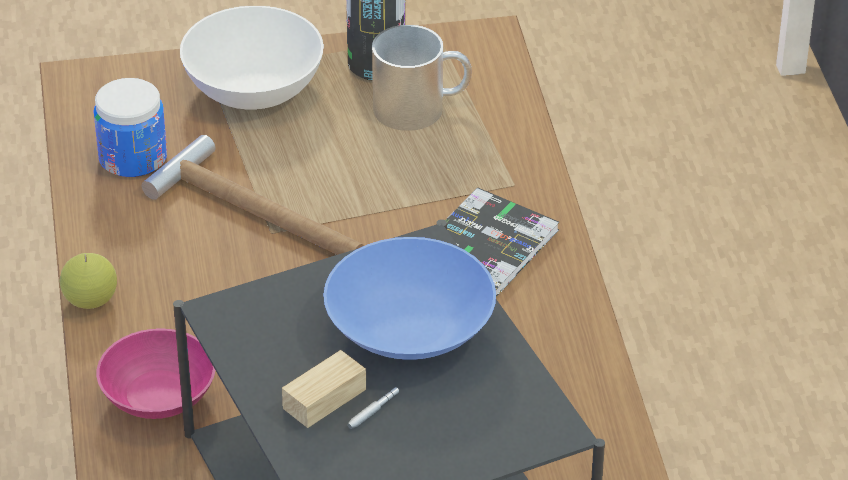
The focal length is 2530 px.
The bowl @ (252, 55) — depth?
about 3.28 metres
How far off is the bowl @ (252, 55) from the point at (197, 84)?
about 0.13 metres
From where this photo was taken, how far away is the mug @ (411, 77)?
about 3.12 metres
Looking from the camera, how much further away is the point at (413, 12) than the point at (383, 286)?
about 2.10 metres
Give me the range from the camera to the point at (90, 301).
about 2.90 metres
